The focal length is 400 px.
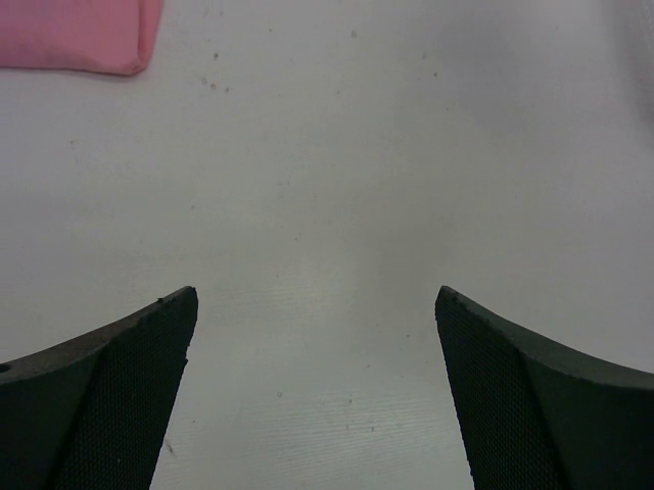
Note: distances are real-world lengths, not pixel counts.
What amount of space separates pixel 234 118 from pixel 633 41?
0.593 metres

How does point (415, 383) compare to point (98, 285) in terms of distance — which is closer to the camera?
point (98, 285)

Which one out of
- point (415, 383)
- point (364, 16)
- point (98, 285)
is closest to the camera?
point (98, 285)

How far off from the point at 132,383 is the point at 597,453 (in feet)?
0.320

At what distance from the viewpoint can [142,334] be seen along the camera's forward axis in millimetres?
104

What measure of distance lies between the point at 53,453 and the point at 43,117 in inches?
15.74

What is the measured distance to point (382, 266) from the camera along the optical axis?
405 mm

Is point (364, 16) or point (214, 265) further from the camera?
point (364, 16)

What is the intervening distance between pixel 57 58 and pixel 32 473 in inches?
16.53

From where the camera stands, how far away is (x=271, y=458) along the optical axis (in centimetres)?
33.9

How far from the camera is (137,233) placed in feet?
1.178

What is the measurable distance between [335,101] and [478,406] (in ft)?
1.294

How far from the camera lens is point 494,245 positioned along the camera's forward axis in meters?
0.441

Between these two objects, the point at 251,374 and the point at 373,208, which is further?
the point at 373,208

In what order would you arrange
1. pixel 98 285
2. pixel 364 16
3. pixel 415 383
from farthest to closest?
1. pixel 364 16
2. pixel 415 383
3. pixel 98 285

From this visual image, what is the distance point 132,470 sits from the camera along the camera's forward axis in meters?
0.096

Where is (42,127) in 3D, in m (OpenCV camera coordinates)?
(-0.268, -0.112, 0.363)

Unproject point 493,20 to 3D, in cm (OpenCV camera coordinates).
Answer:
(21.2, -30.3, 52.5)

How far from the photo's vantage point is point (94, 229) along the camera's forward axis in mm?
352

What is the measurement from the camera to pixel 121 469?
0.092 m

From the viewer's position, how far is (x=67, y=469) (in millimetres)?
74

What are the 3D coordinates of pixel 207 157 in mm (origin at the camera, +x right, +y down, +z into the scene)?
(-124, -89, 391)

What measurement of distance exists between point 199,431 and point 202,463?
26 mm
